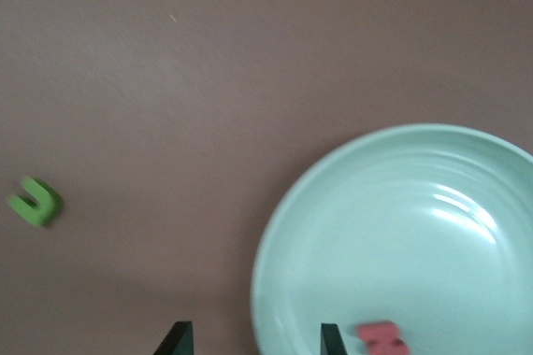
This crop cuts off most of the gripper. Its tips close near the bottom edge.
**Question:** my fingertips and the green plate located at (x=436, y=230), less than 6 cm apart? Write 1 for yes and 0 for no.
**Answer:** 0

